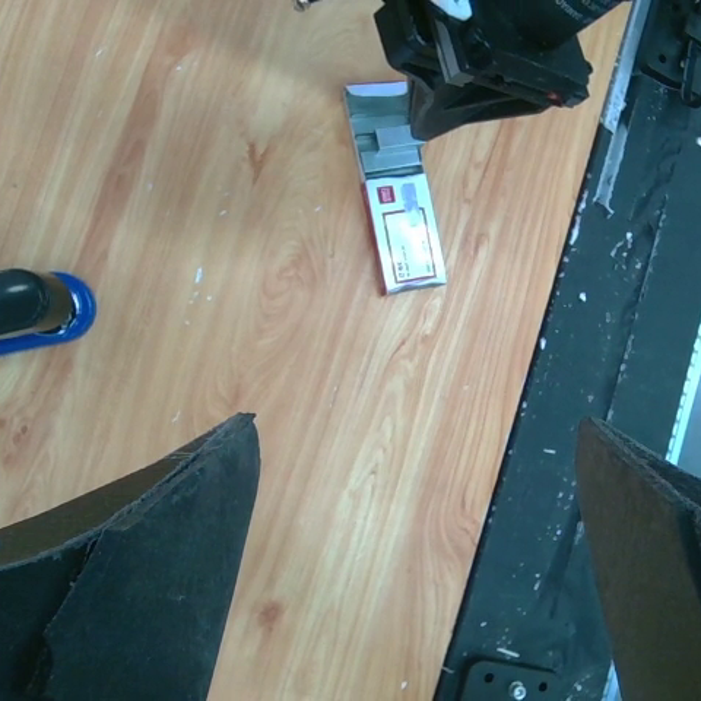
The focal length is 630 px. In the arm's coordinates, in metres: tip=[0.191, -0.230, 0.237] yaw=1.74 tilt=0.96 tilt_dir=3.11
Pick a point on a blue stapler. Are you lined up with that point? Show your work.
Blue stapler: at (3, 313)
Where the gripper would land, going straight down: (309, 400)
Offset right in the picture ~ -0.138 m
Offset up in the picture ~ 0.039 m
Picture right, in the arm's axes = (cos(yaw), sin(yaw)) = (cos(1.74), sin(1.74)) = (-0.168, 0.986)
Picture up, in the arm's axes = (-sin(yaw), cos(yaw)) = (-0.986, -0.168)
Move = offset right * picture right + offset up * picture up = -0.138 * (-0.168, 0.986) + 0.039 * (-0.986, -0.168) = (-0.015, -0.143) m
New position = tip + move = (0.191, -0.230) + (-0.015, -0.143) = (0.176, -0.373) m
Distance to move = sqrt((-0.015)**2 + (-0.143)**2) = 0.144 m
Lined up (within 0.02 m)? 0.144 >= 0.02, so no
